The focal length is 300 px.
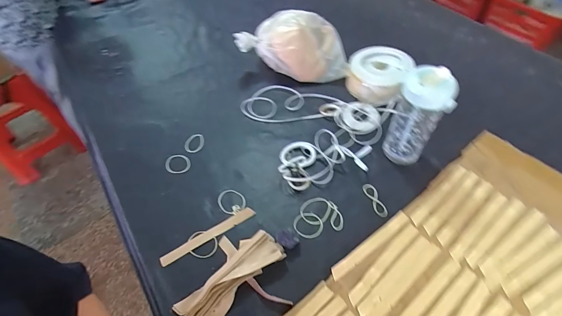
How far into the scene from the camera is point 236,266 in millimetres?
527

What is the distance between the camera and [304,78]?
860 millimetres

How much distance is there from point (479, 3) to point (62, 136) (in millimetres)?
2681

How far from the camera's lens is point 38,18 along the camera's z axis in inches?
39.36

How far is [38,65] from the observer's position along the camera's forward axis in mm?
1124

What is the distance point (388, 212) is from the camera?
61.6 centimetres

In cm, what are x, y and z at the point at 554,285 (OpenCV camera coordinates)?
(45.8, 21.3, 50.7)

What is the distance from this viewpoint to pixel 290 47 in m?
0.80

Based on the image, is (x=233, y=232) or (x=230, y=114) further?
(x=230, y=114)

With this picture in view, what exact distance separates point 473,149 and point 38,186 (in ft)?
6.08

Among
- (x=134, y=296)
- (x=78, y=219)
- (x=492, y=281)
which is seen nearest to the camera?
(x=492, y=281)

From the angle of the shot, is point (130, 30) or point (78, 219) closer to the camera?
point (130, 30)

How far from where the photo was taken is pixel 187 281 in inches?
21.36

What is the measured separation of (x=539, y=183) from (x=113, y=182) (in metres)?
0.90

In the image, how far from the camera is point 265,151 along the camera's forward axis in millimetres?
699

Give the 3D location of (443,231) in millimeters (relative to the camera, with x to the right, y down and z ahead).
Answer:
(307, 138, 572)

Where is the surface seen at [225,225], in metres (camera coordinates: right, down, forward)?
(-0.109, 0.132, 0.597)

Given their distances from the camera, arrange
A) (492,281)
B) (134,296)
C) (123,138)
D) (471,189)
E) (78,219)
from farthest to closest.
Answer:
(78,219)
(134,296)
(123,138)
(471,189)
(492,281)

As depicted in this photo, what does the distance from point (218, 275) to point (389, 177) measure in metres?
0.41

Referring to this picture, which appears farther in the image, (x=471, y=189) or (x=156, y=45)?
(x=156, y=45)

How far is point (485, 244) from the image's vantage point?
0.55 meters

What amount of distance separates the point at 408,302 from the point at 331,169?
28.1cm

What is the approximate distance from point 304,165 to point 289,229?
0.17 meters
